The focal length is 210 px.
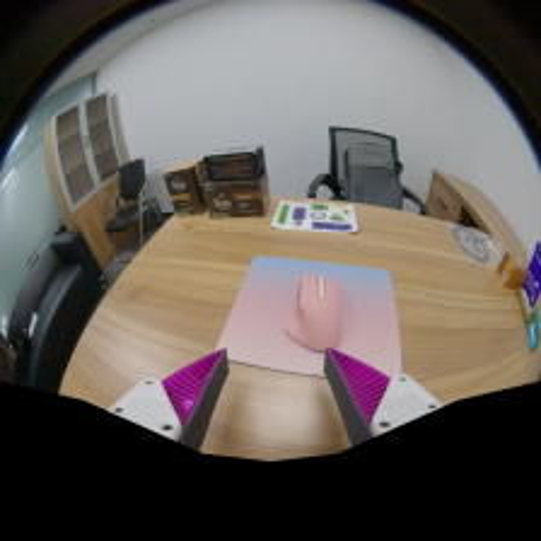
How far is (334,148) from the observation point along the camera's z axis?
105.0 centimetres

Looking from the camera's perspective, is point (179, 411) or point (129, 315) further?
point (129, 315)

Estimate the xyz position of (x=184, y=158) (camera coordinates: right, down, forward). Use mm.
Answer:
(-839, -1088, 1728)

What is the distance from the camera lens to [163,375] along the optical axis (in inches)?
9.90

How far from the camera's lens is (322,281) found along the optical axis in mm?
311

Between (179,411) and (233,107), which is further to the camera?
(233,107)

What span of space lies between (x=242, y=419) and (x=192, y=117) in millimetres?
2069

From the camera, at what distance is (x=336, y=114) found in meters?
1.175

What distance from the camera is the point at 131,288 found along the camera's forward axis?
1.267 ft

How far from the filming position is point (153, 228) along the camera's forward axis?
2.116 metres

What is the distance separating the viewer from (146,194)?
1.811 m

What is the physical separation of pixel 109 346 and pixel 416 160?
1970 mm

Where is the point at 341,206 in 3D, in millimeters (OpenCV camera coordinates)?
(194, -174, 540)

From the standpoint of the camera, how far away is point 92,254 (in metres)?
1.254

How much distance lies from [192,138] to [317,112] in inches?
44.51

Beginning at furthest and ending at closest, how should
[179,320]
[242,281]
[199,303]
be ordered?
1. [242,281]
2. [199,303]
3. [179,320]

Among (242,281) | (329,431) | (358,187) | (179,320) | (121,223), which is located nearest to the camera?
(329,431)

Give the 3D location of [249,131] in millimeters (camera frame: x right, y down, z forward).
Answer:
(-169, -1119, 1441)

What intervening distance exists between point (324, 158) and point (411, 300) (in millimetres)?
1484

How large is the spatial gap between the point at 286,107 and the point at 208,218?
51.42 inches

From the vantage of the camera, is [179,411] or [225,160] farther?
[225,160]

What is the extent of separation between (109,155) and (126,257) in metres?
1.313

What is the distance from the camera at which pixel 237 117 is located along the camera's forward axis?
4.479 feet
